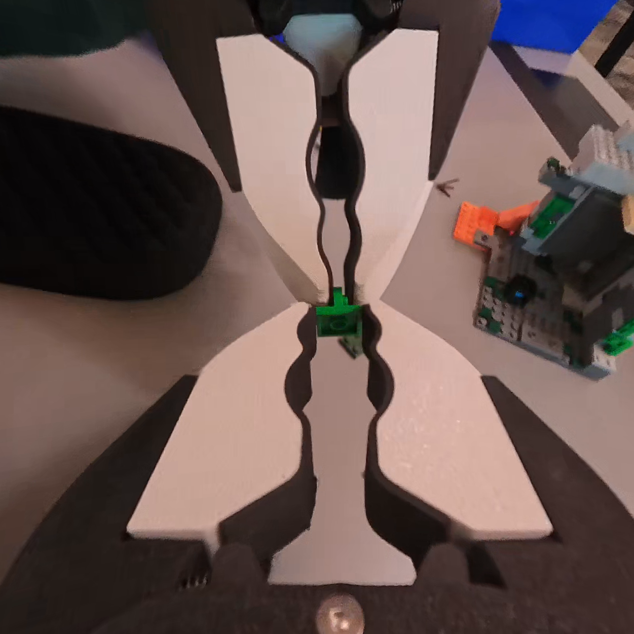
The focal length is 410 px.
Q1. What's the camera's distance to the point at (200,211) (inches)? Number only.
A1. 10.5

Q2. The point at (200,211) to the point at (576,144), how far (inches)? Number only.
A2. 17.8

Q3. What's the camera's distance to the point at (576,144) (inches)? Number only.
A3. 18.7

Q4. From this vantage point, how far off is the point at (42,445) (inches)? Number only.
A4. 7.4

